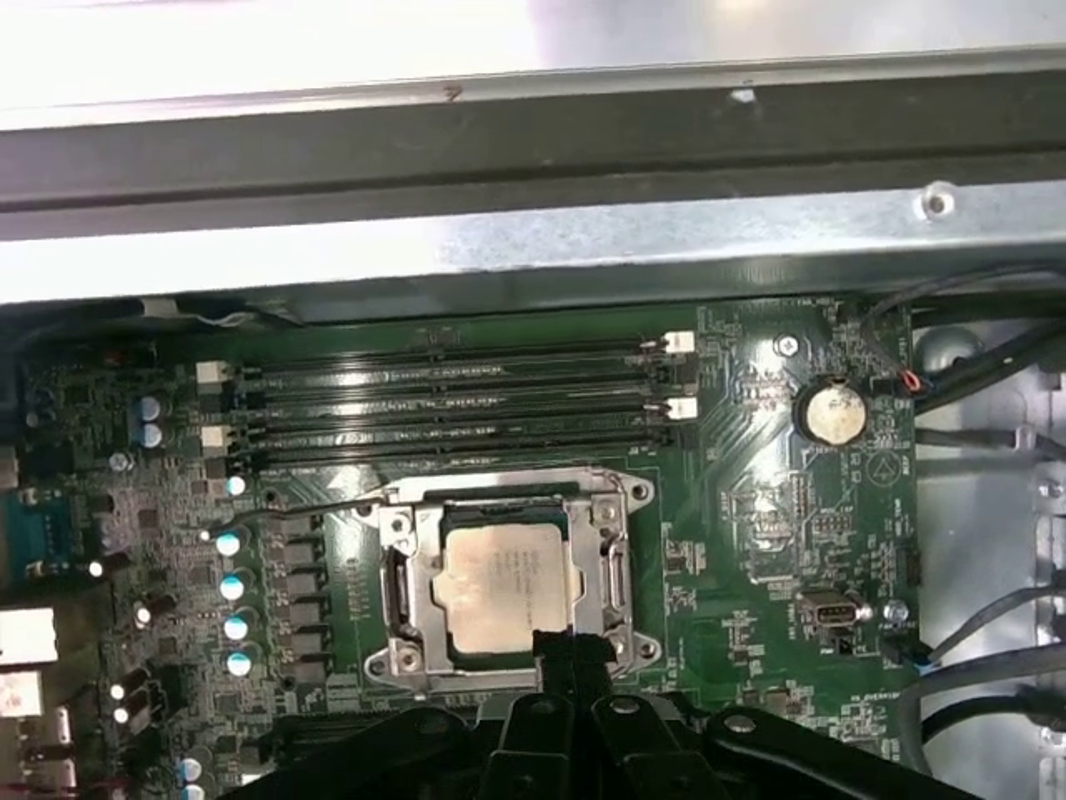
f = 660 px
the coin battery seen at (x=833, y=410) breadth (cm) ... 2.4
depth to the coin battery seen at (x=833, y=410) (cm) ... 22.1
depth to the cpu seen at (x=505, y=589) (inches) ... 8.7
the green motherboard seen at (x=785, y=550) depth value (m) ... 0.230
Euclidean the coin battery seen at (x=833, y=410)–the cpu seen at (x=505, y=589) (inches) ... 5.0
